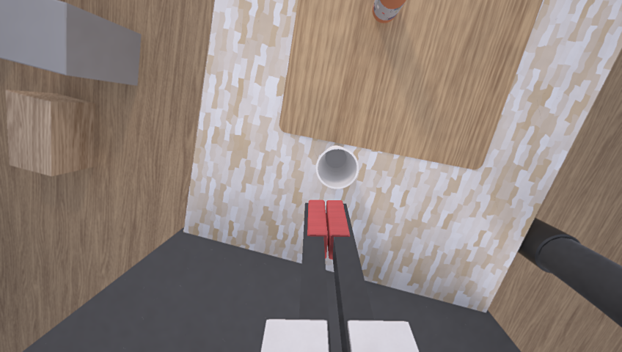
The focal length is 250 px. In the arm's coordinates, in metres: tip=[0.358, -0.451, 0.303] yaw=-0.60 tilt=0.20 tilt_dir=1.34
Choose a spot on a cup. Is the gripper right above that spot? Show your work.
Cup: pixel (337, 167)
Going straight down, the gripper lands at: (328, 150)
Error right in the picture ≈ 0.019 m
Error up in the picture ≈ -0.045 m
Picture right, in the arm's axes = (cos(yaw), sin(yaw)) = (cos(-0.60), sin(-0.60)) = (0.825, -0.565)
Picture up, in the arm's axes = (-sin(yaw), cos(yaw)) = (0.565, 0.825)
Move = error right × picture right + error up × picture up = 0.019 × (0.825, -0.565) + (-0.045) × (0.565, 0.825) = (-0.010, -0.048) m
Target = tip + move = (0.358, -0.451) + (-0.010, -0.048) = (0.348, -0.499) m
Distance to move = √((-0.010)² + (-0.048)²) = 0.049 m
Lined up (within 0.02 m)? 0.049 ≥ 0.02, so no
